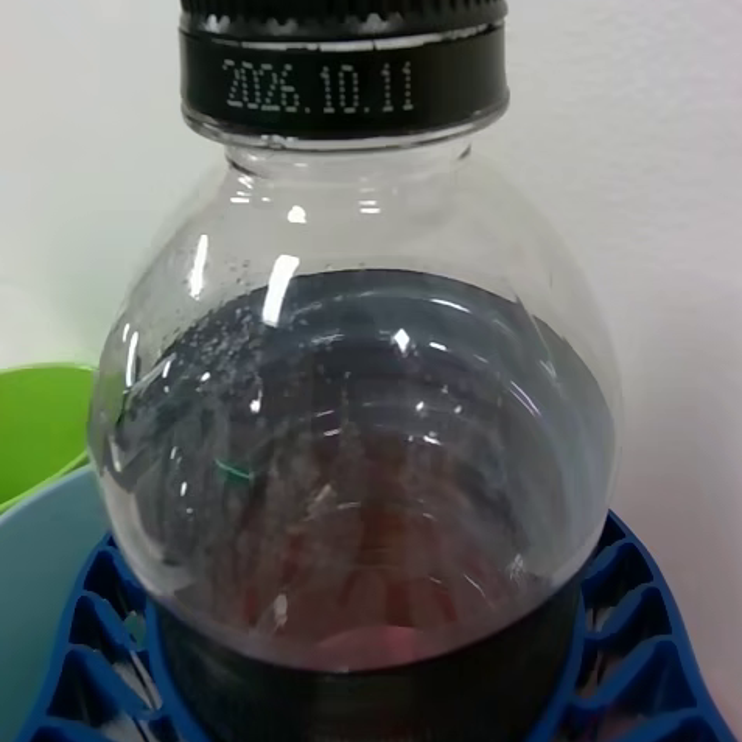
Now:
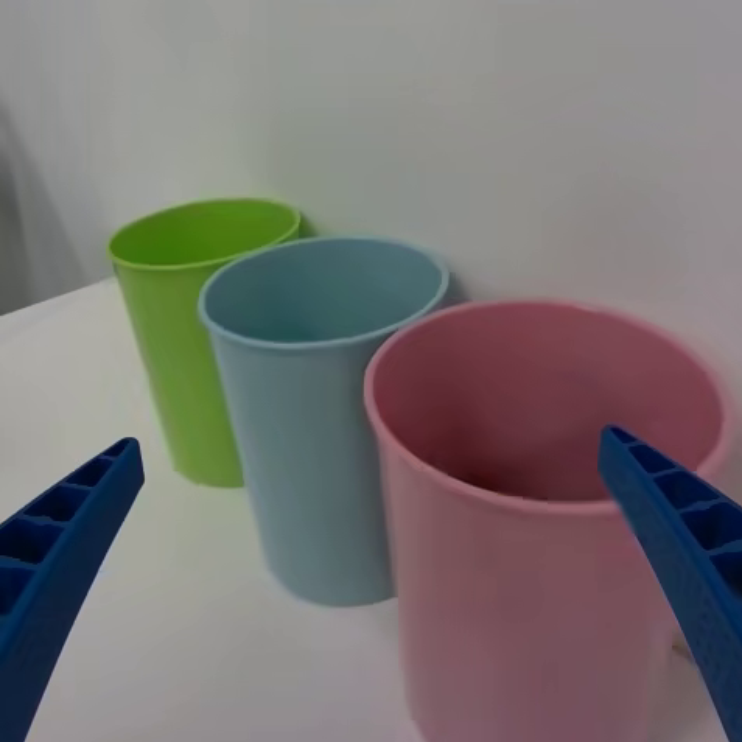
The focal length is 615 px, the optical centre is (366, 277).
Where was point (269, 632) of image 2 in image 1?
out of view
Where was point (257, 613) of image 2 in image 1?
out of view
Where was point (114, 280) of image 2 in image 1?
out of view
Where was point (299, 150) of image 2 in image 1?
[108, 311]
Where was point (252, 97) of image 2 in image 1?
[41, 235]
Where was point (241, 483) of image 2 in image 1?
out of view
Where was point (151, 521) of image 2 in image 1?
out of view
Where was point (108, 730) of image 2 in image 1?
out of view
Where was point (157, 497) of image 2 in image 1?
out of view
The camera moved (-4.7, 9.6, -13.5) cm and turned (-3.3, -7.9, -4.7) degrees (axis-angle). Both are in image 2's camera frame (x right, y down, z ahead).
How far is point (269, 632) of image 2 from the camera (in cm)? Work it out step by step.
In image 1: out of view, so can't triangulate
Depth by eye ~ 41.8 cm
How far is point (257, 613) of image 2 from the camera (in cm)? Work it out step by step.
In image 1: out of view, so can't triangulate
Depth by eye ~ 43.2 cm
